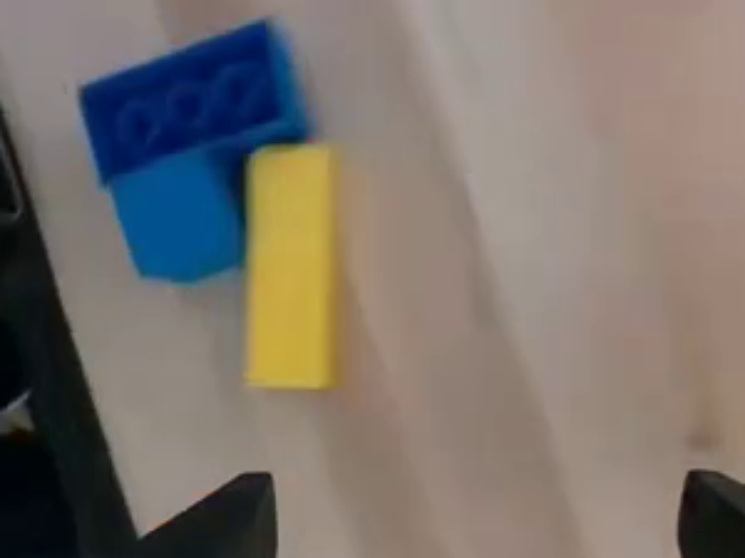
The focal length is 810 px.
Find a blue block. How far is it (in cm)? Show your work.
Pixel: (172, 197)
Edge pixels: (162, 160), (201, 276)
Apparent size = √((201 − 162)² + (276 − 160)²) = 122 px
Physical size ≈ 3.4 cm
Depth = focal length × physical size ÷ apparent size = 810 × 3.4 ÷ 122 = 22.6 cm
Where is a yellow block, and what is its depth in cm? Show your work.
Pixel: (289, 169)
Edge pixels: (291, 147), (291, 388)
Apparent size = 388 − 147 = 241 px
Physical size ≈ 7.1 cm
Depth = focal length × physical size ÷ apparent size = 810 × 7.1 ÷ 241 = 23.9 cm
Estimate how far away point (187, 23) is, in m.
0.258
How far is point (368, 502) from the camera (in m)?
0.255
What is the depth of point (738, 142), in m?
0.233
